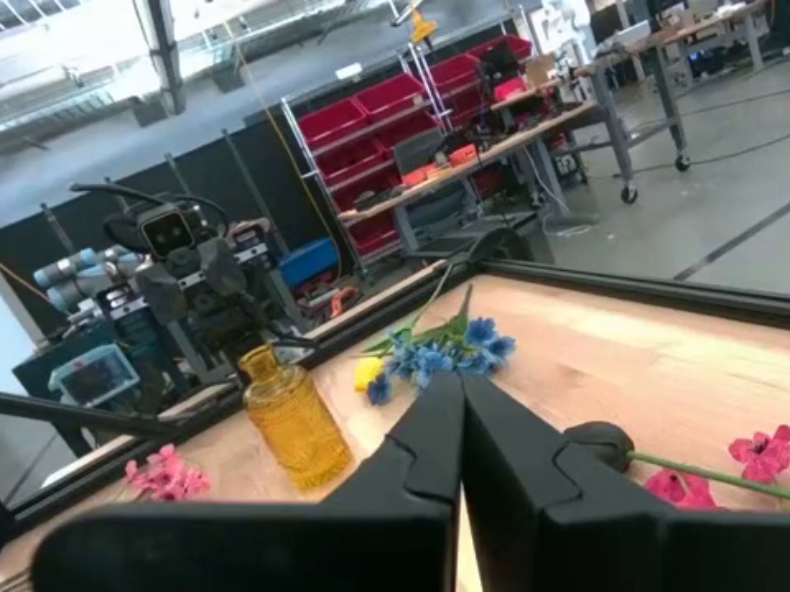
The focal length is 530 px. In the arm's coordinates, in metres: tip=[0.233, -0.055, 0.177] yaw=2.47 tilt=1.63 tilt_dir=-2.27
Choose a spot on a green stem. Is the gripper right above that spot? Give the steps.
Green stem: at (777, 492)
Going straight down, the gripper lands: below the picture
Offset right in the picture ≈ 0.103 m
Offset up in the picture ≈ 0.128 m
Picture right, in the arm's axes = (cos(yaw), sin(yaw)) = (cos(2.47), sin(2.47)) = (-0.783, 0.622)
Picture up, in the arm's axes = (-sin(yaw), cos(yaw)) = (-0.622, -0.783)
Move = offset right · picture right + offset up · picture up = 0.103 · (-0.783, 0.622) + 0.128 · (-0.622, -0.783) = (-0.160, -0.036) m
Target = tip + move = (0.233, -0.055) + (-0.160, -0.036) = (0.073, -0.091) m
Distance to move = √((-0.160)² + (-0.036)²) = 0.164 m
Lined up (within 0.02 m)? 0.164 ≥ 0.02, so no
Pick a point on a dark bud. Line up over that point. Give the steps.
Dark bud: at (598, 436)
Going straight down, the gripper lands: below the picture
Offset right in the picture ≈ 0.039 m
Offset up in the picture ≈ 0.196 m
Picture right, in the arm's axes = (cos(yaw), sin(yaw)) = (cos(2.47), sin(2.47)) = (-0.783, 0.622)
Picture up, in the arm's axes = (-sin(yaw), cos(yaw)) = (-0.622, -0.783)
Move = offset right · picture right + offset up · picture up = 0.039 · (-0.783, 0.622) + 0.196 · (-0.622, -0.783) = (-0.152, -0.129) m
Target = tip + move = (0.233, -0.055) + (-0.152, -0.129) = (0.081, -0.184) m
Distance to move = √((-0.152)² + (-0.129)²) = 0.199 m
Lined up before moving (within 0.02 m)? 0.199 ≥ 0.02, so no
